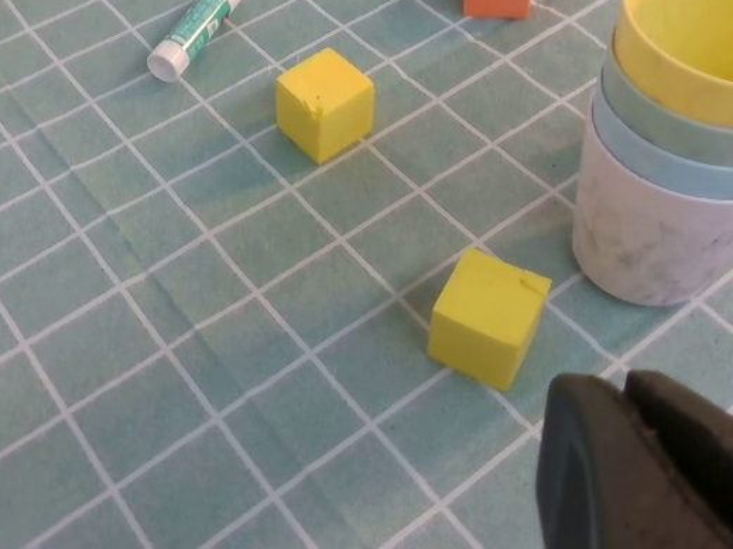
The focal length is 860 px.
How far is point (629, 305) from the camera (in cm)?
36.7
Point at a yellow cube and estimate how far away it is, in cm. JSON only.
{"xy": [486, 315], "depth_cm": 32.9}
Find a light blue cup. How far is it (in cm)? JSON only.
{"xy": [684, 175], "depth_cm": 29.3}
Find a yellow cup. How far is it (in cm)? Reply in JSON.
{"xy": [674, 27], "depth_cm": 31.5}
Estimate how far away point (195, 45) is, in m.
0.482
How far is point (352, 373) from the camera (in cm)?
35.7
